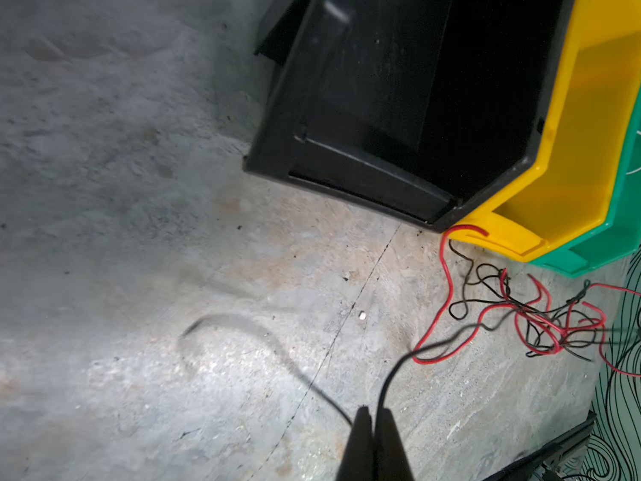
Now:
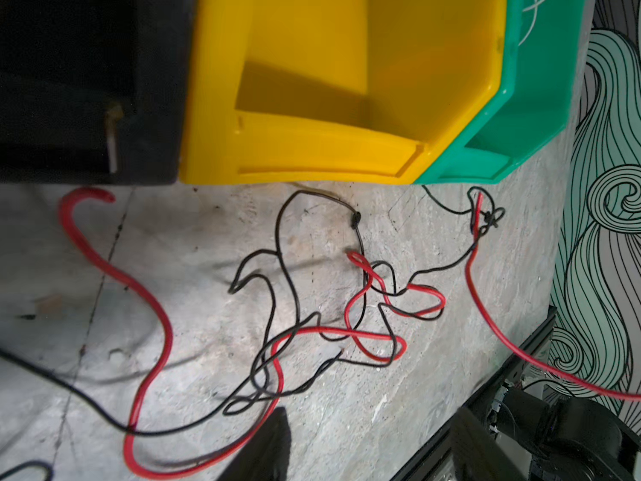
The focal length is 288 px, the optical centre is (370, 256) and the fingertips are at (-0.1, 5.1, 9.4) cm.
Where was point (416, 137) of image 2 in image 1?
[541, 235]
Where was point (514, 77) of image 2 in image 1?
[613, 217]
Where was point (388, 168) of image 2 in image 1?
[518, 249]
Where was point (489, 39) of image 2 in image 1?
[603, 195]
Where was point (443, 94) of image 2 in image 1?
[565, 216]
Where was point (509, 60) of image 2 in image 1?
[612, 208]
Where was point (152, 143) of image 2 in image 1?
[455, 217]
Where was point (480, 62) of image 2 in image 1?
[595, 205]
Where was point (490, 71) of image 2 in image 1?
[600, 211]
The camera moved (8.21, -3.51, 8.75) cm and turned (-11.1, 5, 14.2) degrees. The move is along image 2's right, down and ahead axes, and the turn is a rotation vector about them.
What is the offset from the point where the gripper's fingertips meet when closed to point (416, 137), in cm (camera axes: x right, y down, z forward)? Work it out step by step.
Same point in image 1: (541, 235)
Lens distortion: small
With the camera's turn undone = (541, 235) rotated by (11.1, -5, -14.2) degrees = (499, 141)
Disparity in x = 499 − 416 = 83 px
Pixels from centre = 499 − 370 = 129 px
Depth = (focal length × move right − pixels from centre × move ahead) / disparity = (288 × 8.21 − 129 × 8.75) / 83 = (2364.48 − 1128.75) / 83 = 1235.73 / 83 = 14.9 cm
Right of the camera ≈ 2.4 cm
Down from the camera ≈ -5.7 cm
From the fingertips = (right, down, depth) − fingertips = (2.4, -5.7, 14.9) − (-0.1, 5.1, 9.4) = (2.5, -10.8, 5.5) cm
Is that point where the fingertips would close? no
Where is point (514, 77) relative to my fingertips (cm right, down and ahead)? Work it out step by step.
Same point in image 1: (613, 217)
Lens distortion: small
With the camera's turn undone = (613, 217) rotated by (11.1, -5, -14.2) degrees = (563, 106)
Disparity in x = 563 − 514 = 49 px
Pixels from centre = 563 − 370 = 193 px
Depth = (focal length × move right − pixels from centre × move ahead) / disparity = (288 × 8.21 − 193 × 8.75) / 49 = (2364.48 − 1688.75) / 49 = 675.73 / 49 = 13.8 cm
Right of the camera ≈ 7.0 cm
Down from the camera ≈ -8.1 cm
From the fingertips = (right, down, depth) − fingertips = (7.0, -8.1, 13.8) − (-0.1, 5.1, 9.4) = (7.1, -13.2, 4.4) cm
Is that point where the fingertips would close? no
